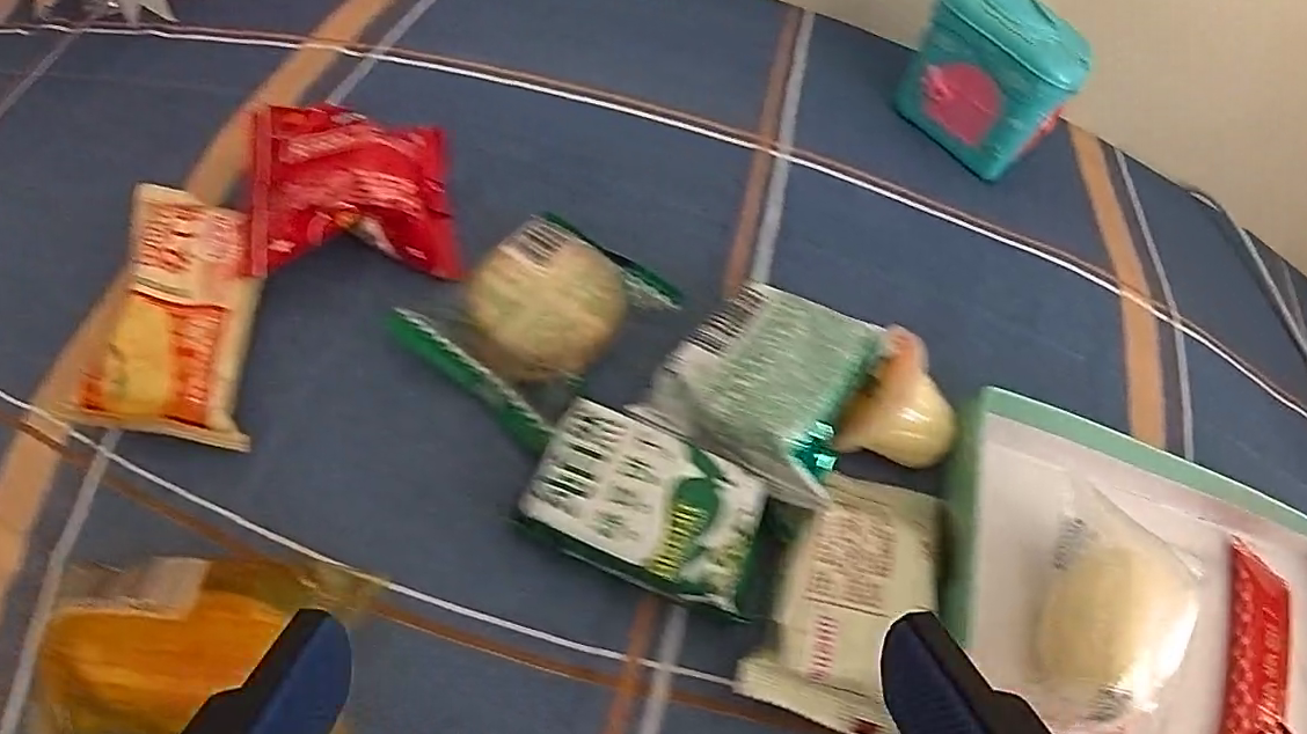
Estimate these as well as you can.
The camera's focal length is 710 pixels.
Judging by eye, the red wrapper near x=327, y=170 is 21 cm from the camera.
Tip to tip, the green biscuit pack near x=623, y=494 measures about 7 cm.
The estimated width of the green biscuit pack near x=623, y=494 is 4 cm.
The green biscuit pack near x=623, y=494 is at a depth of 20 cm.
